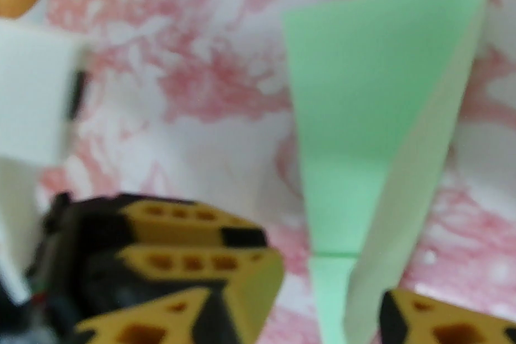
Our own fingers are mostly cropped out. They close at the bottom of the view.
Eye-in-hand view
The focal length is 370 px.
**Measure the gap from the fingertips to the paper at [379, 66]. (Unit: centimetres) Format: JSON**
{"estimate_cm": 9.3}

